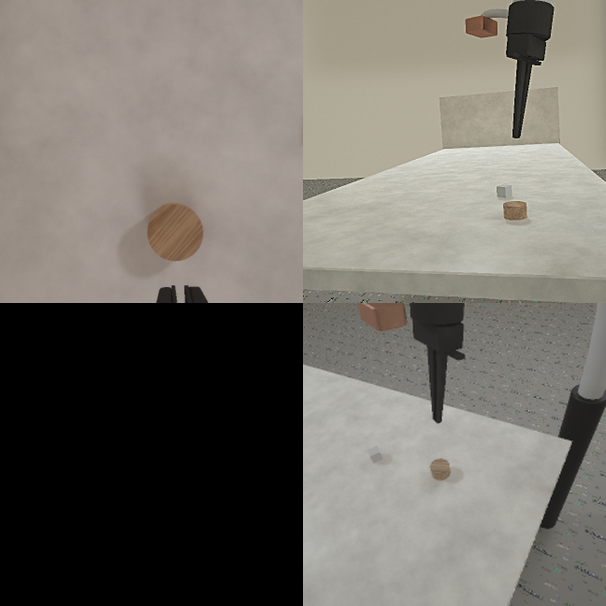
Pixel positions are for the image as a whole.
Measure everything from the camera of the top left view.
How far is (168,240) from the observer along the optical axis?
28.3cm

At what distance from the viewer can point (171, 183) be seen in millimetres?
309

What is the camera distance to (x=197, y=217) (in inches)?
11.19

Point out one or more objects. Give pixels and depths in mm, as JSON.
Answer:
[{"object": "cylinder", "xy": [174, 231], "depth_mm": 284}]

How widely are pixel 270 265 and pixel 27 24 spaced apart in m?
0.267

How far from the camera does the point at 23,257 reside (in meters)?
0.307

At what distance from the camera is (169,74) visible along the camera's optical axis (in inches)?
12.42

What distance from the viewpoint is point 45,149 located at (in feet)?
1.025

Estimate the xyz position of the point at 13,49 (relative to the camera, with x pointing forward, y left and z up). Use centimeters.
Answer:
(31.9, 10.9, 8.1)

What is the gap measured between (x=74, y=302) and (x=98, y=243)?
4.7 centimetres

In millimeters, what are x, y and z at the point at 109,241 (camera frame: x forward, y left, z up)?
(307, 32, -69)

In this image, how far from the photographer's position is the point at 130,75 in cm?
31.6

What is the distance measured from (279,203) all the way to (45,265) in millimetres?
185

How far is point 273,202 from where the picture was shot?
1.007 feet

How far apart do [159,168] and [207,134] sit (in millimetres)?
46
